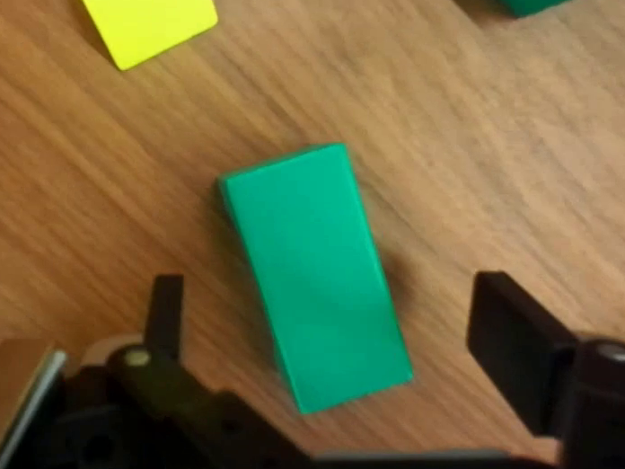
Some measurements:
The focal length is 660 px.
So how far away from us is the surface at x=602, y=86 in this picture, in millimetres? 206
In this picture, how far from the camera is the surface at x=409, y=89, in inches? 7.7
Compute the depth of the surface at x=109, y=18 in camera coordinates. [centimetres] 16.8
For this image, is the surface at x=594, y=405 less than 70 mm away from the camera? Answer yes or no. No.
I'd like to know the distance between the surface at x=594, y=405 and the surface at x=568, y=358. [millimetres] 29
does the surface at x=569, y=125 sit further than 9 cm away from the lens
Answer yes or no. Yes.
